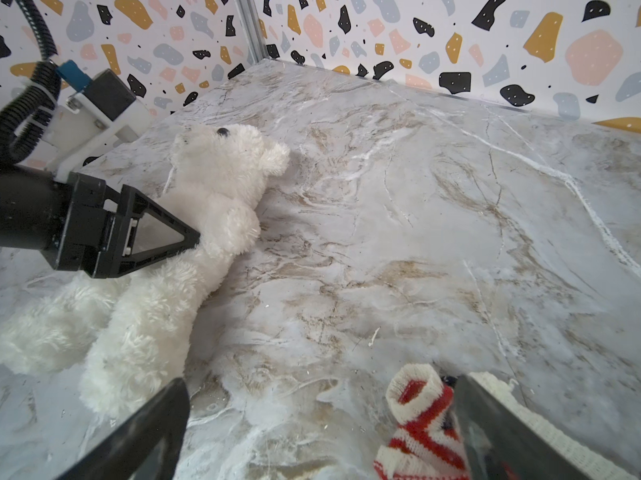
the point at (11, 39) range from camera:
44.7 centimetres
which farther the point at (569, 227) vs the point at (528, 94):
the point at (528, 94)
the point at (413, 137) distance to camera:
40.5 centimetres
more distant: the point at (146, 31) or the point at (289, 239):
the point at (146, 31)
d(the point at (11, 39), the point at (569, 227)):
84.1 centimetres
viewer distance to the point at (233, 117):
54.2 centimetres
